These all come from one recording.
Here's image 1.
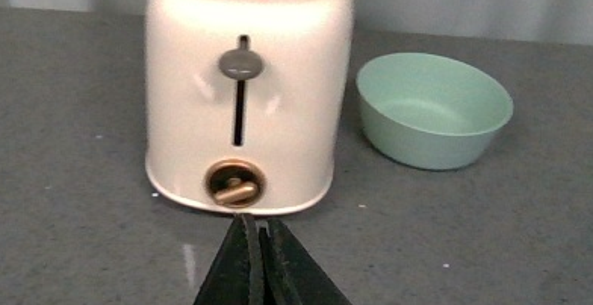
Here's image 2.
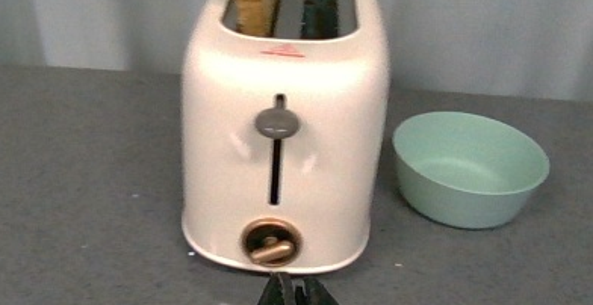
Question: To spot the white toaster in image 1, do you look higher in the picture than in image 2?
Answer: yes

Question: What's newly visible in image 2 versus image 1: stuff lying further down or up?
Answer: up

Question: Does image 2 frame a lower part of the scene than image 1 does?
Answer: no

